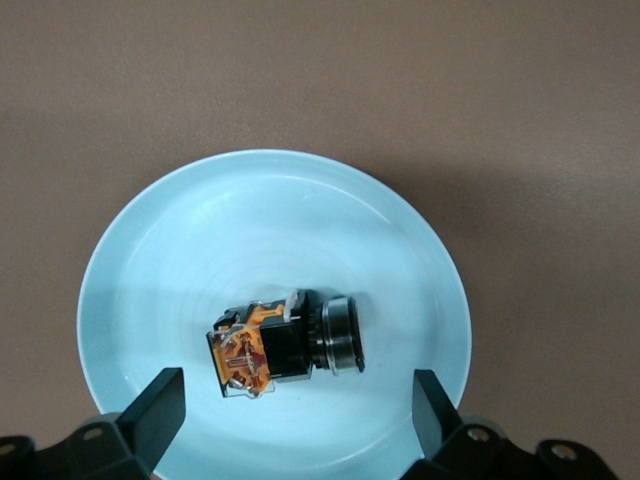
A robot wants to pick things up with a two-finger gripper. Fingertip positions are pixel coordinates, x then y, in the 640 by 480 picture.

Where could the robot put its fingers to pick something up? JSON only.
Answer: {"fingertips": [[273, 274], [305, 384]]}

